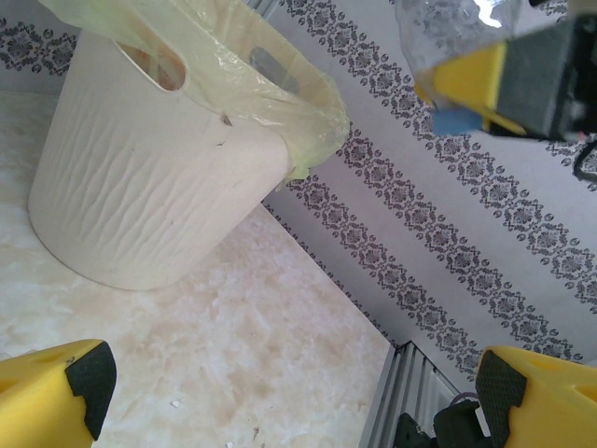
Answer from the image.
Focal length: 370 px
**Turned upside down by a half turn, would the image show the cream bin at pixel <159, 177> in its right half?
(A) no (B) yes**
B

**Would you need to subtract from the cream bin at pixel <159, 177>'s x-coordinate to reach the centre's x?
(A) no (B) yes**
A

